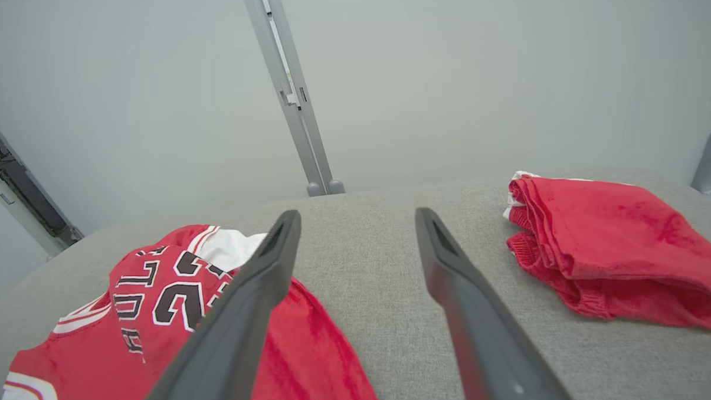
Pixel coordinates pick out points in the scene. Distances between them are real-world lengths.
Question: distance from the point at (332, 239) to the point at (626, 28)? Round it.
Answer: That's roughly 0.72 m.

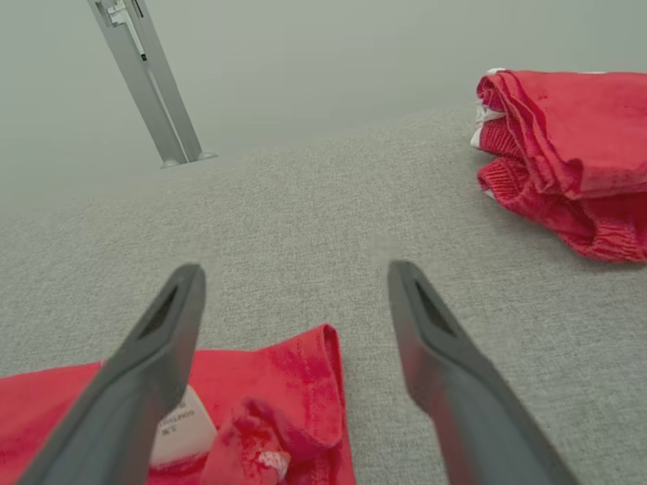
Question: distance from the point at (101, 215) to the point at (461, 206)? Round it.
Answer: That's roughly 0.29 m.

